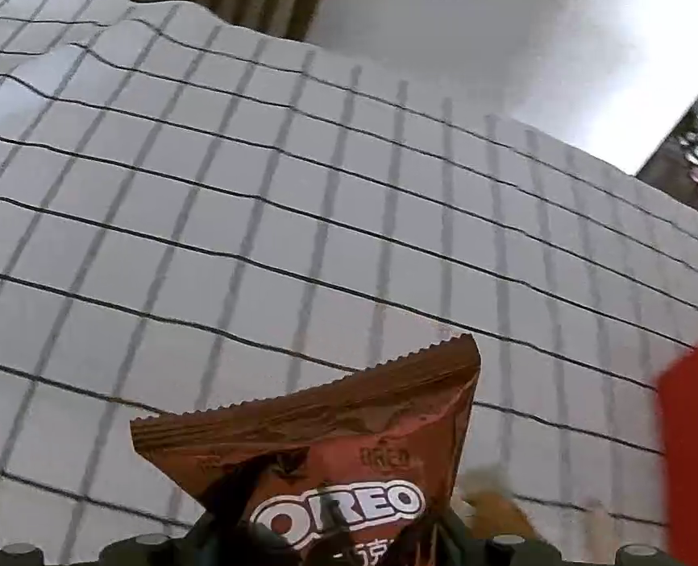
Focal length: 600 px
**please estimate depth for the copper-brown Oreo packet near 337,514
Reply in plain English.**
The copper-brown Oreo packet near 337,514 sits about 10.9cm away.

**What is the depth value of the point at 582,263? Reply in plain English.**
Looks like 40.5cm.

**From where this photo was taken, how far away is the checked tablecloth near 14,233? Reply in plain English.**
Roughly 27.9cm.

**Report the depth value at the point at 131,155. Reply in plain English.**
33.5cm.

**Depth of the point at 35,167 from the viewer? Reply in plain English.**
30.9cm from the camera.

**What's the range from the camera to the point at 588,230? Reply in plain English.**
43.1cm from the camera.

**Work out how far the point at 499,214 is from the copper-brown Oreo packet near 337,514. Reply in plain English.**
32.7cm

